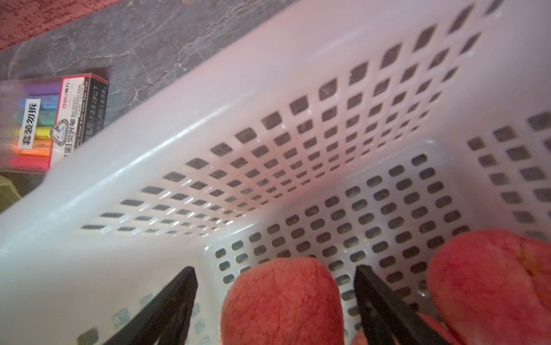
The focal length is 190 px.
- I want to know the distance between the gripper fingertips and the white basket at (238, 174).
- about 0.051 m
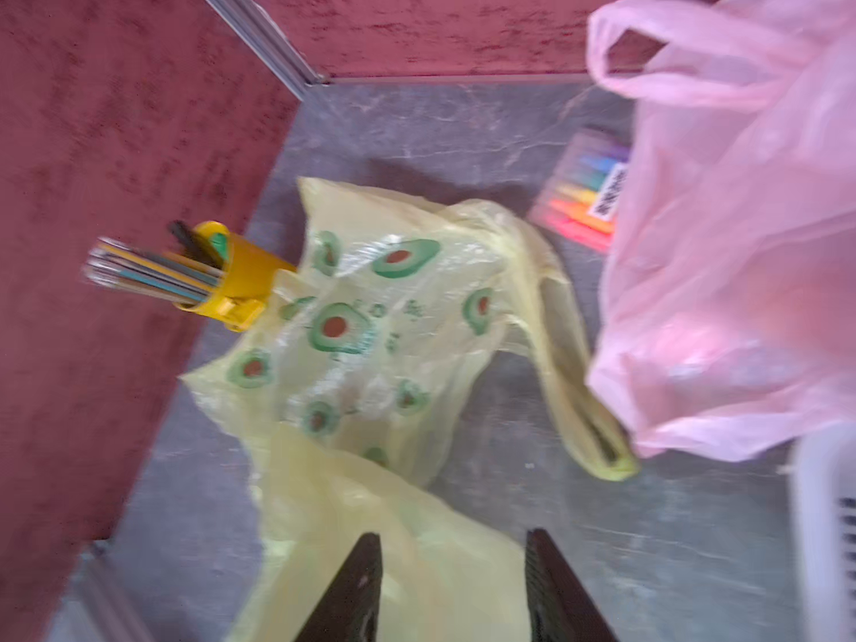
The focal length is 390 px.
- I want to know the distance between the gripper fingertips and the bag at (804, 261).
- about 0.195 m
